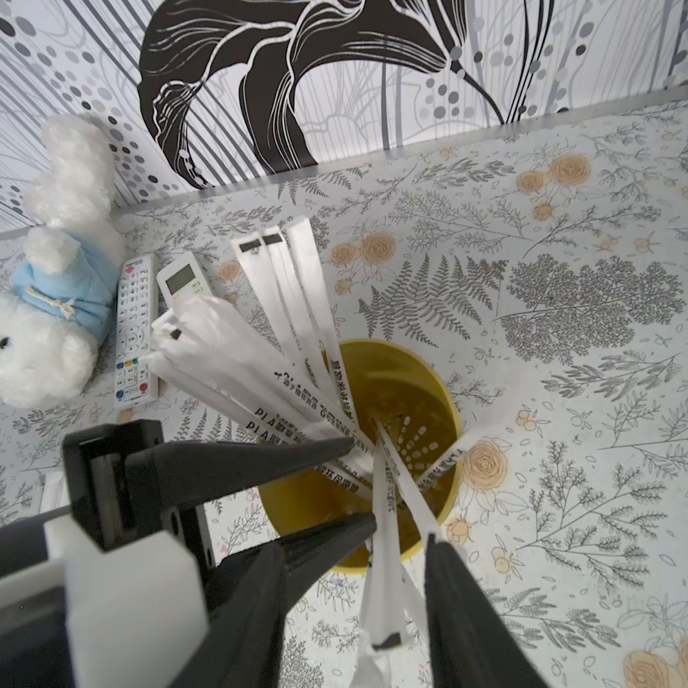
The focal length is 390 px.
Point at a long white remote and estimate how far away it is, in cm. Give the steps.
Position in the image: (137, 297)
Edges: (135, 404), (136, 257)
Span in pixels = √((136 − 135)² + (404 − 257)²) = 147 px
Real span ≈ 17.8 cm
Distance = focal length × real span / span in pixels = 390 × 17.8 / 147 = 47.2 cm
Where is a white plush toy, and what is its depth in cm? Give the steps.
Position in the image: (38, 328)
Edges: (6, 401), (109, 149)
Span in pixels = √((109 − 6)² + (401 − 149)²) = 272 px
Real span ≈ 28.5 cm
Distance = focal length × real span / span in pixels = 390 × 28.5 / 272 = 40.9 cm
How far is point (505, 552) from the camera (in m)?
0.305
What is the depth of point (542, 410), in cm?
33.3
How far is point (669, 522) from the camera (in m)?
0.286
